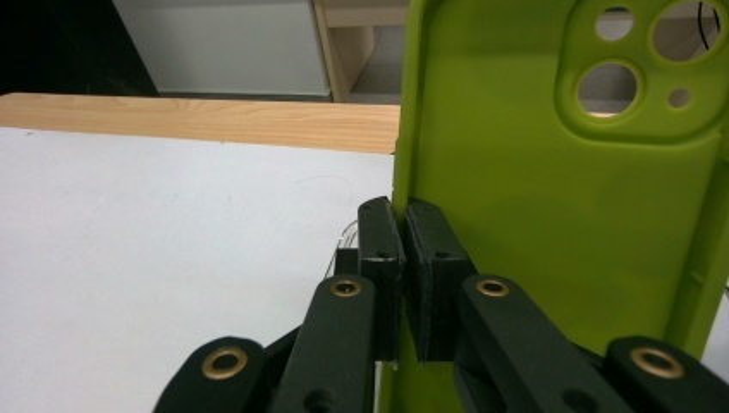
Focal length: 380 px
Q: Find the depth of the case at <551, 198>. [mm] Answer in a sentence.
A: Judging by eye, the case at <551, 198> is 94 millimeters from the camera.
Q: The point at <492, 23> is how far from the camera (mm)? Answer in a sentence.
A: Measured from the camera, the point at <492, 23> is 87 millimeters away.
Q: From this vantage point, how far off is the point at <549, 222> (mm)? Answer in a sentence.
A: From the viewpoint of this photo, the point at <549, 222> is 95 millimeters away.
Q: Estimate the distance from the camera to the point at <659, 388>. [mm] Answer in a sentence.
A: The point at <659, 388> lies at roughly 49 millimeters from the camera.
